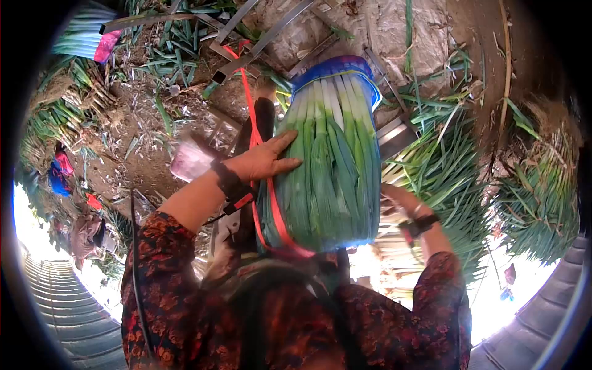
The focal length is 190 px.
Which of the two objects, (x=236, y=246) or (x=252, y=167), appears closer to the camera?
(x=252, y=167)

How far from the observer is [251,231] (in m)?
0.423

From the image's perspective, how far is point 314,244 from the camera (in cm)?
31.8

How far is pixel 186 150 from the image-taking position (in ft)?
2.008

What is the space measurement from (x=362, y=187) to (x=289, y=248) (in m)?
0.176

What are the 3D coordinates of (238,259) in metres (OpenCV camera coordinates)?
(-0.149, 0.158, 0.395)

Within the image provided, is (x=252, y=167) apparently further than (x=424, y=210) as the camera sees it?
No

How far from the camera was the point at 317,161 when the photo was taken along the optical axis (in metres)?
0.350

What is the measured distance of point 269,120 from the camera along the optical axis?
693mm

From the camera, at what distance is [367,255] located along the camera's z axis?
136.5 cm

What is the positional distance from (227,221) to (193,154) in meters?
0.385

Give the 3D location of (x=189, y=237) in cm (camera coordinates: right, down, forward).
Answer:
(-17.5, 7.3, 24.9)

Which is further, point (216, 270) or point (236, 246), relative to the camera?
point (236, 246)

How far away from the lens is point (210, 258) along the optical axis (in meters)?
0.398

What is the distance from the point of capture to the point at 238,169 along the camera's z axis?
311 millimetres

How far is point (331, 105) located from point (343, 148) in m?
0.166

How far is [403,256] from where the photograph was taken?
1188 mm

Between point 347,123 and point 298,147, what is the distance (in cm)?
12.8

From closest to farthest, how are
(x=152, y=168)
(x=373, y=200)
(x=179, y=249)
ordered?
(x=179, y=249)
(x=373, y=200)
(x=152, y=168)

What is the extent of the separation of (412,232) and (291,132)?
0.362 m

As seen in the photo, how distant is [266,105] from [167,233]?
1.993ft

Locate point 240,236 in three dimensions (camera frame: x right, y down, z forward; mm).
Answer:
(-147, 108, 417)

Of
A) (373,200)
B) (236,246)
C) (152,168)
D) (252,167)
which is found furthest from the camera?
(152,168)
